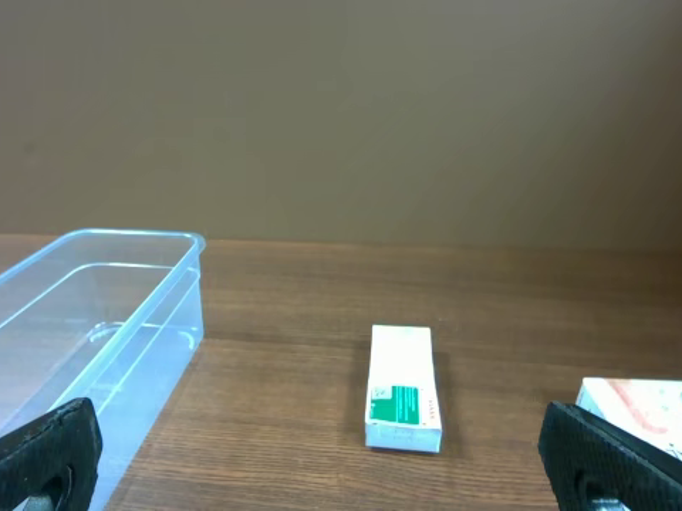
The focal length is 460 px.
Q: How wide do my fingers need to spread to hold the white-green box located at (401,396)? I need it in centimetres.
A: 5.0
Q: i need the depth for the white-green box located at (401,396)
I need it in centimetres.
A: 33.2
